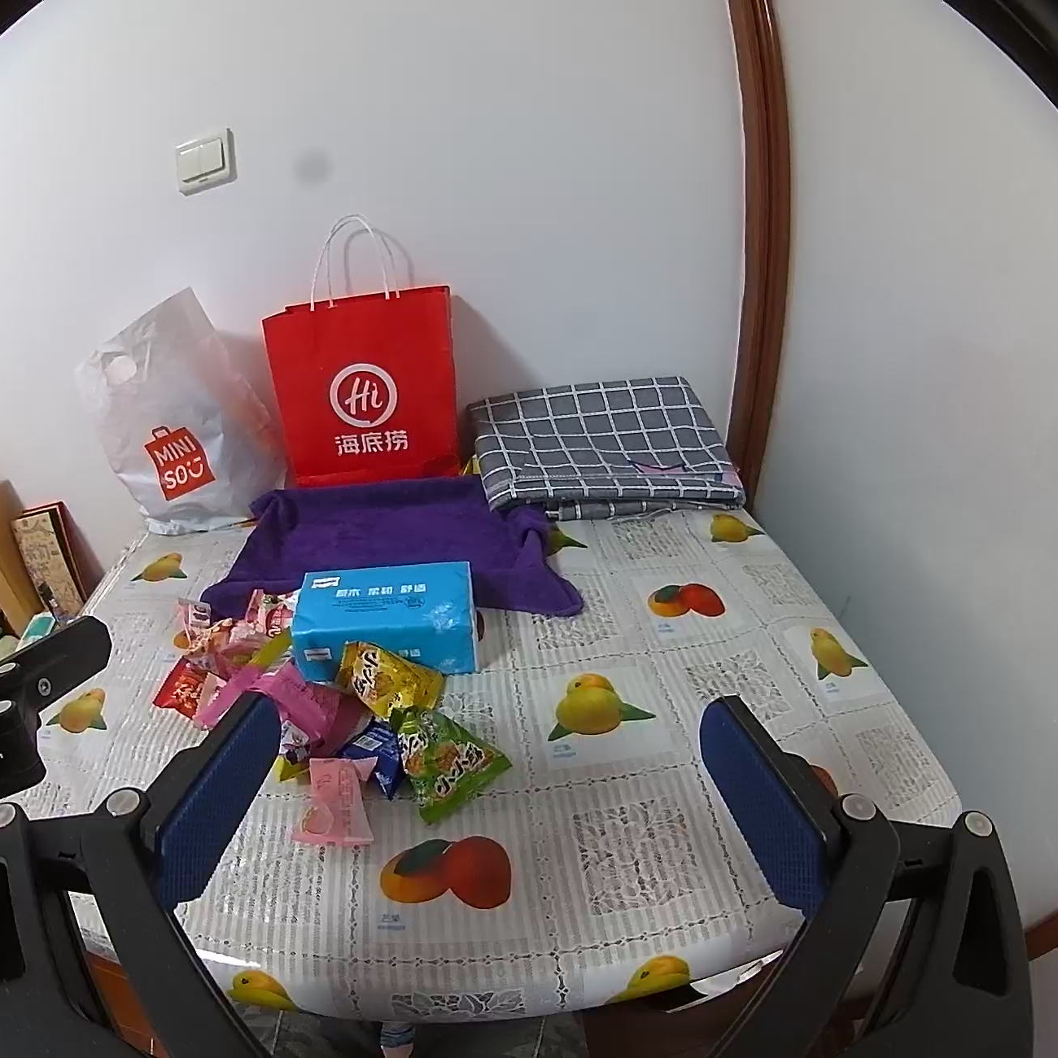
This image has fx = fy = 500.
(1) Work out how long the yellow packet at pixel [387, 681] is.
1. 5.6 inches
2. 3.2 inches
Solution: 2
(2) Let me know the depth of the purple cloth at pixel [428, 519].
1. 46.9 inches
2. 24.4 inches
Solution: 2
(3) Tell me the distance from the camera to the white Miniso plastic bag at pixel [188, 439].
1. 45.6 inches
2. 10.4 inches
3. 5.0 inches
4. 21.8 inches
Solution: 4
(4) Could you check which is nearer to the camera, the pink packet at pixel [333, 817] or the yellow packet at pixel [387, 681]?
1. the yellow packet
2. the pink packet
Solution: 2
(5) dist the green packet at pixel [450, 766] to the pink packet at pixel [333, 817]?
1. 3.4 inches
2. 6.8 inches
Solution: 1
